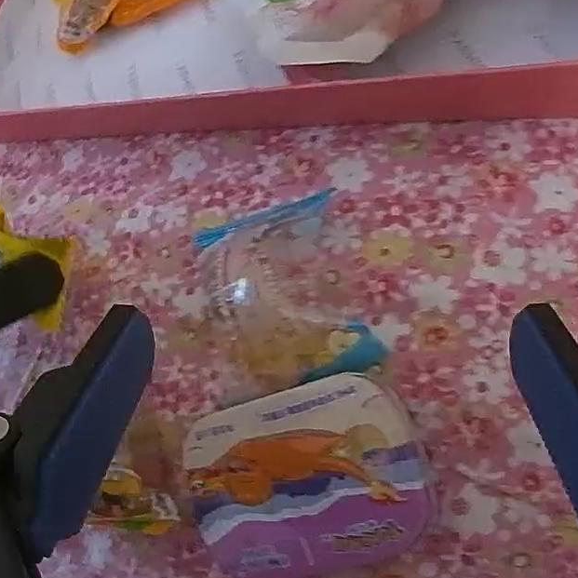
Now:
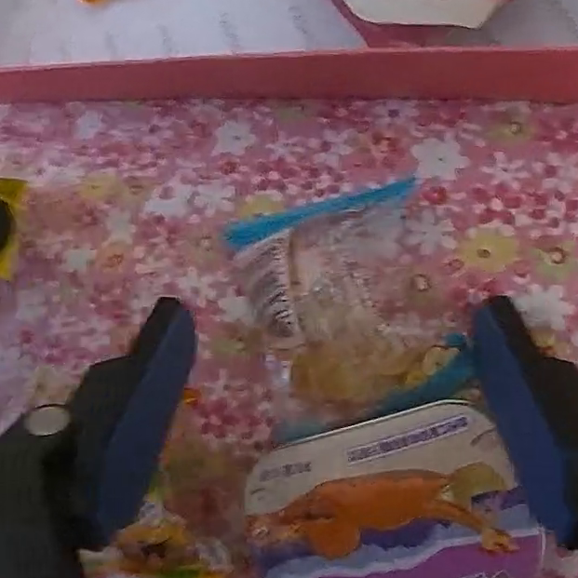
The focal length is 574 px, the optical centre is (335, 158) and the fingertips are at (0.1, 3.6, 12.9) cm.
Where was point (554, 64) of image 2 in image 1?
[432, 89]
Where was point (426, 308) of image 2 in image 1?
[335, 298]
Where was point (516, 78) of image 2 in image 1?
[406, 102]
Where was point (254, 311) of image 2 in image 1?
[201, 306]
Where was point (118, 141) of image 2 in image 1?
[96, 172]
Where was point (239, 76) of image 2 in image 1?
[189, 114]
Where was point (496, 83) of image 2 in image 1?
[391, 108]
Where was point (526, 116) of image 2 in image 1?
[424, 134]
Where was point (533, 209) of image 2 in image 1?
[427, 213]
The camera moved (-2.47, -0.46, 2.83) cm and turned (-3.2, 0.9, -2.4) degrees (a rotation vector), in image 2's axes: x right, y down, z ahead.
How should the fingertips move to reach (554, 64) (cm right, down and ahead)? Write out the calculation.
In image 1: (432, 89)
Lens distortion: too large to triangulate
Estimated depth ≈ 12.0 cm
Right of the camera ≈ 4.9 cm
Down from the camera ≈ -2.1 cm
From the fingertips = (right, down, depth) - fingertips = (4.9, -2.1, 12.0) - (0.1, 3.6, 12.9) = (4.8, -5.7, -0.9) cm
Would the fingertips close on that exact spot? no
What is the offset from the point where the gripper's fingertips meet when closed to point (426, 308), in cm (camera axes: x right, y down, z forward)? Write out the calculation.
In image 1: (335, 298)
Lens distortion: small
Without the rotation = (335, 298) rotated by (3.2, -0.9, 2.4) degrees = (321, 264)
Disparity in x = 321 - 426 = -105 px
Pixels from centre = 321 - 335 = -14 px
Depth = (focal length · move right - pixels from centre · move ahead) / disparity = (574 · (-2.47) - (-14) · 2.83) / (-105) = (-1417.78 - (-39.62)) / (-105) = -1378.16 / (-105) = 13.1 cm
Right of the camera = (x - centre x) · depth / focal length = (426 - 335) · 13.1 / 574 = 2.1 cm
Down from the camera = (y - centre y) · depth / focal length = (308 - 158) · 13.1 / 574 = 3.4 cm
From the fingertips = (right, down, depth) - fingertips = (2.1, 3.4, 13.1) - (0.1, 3.6, 12.9) = (2.0, -0.2, 0.2) cm
Would the fingertips close on that exact spot? maybe
